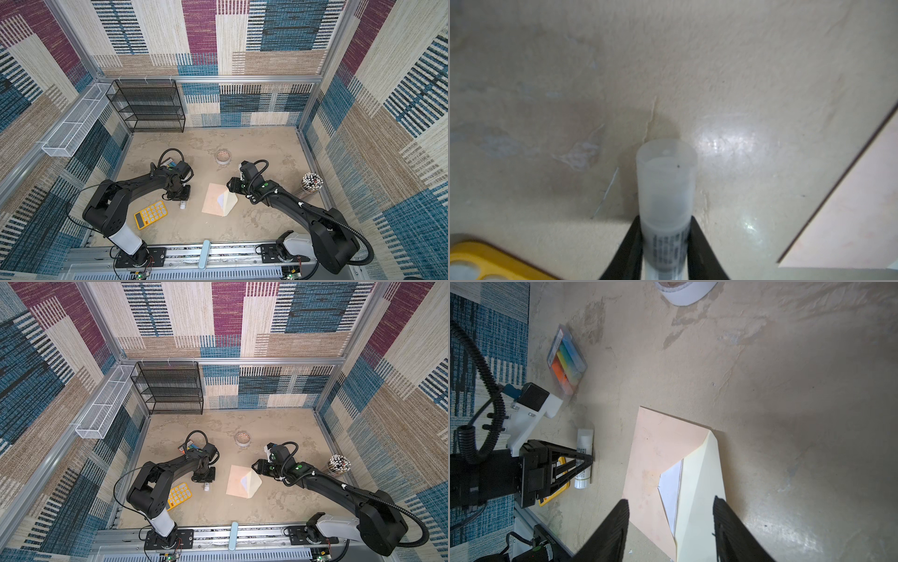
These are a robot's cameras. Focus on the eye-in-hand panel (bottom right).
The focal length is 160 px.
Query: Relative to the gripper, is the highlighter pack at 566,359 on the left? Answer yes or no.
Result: yes
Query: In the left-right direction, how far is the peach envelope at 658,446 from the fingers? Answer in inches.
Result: left: 0.6
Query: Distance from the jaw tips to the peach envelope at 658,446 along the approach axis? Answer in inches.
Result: 4.4
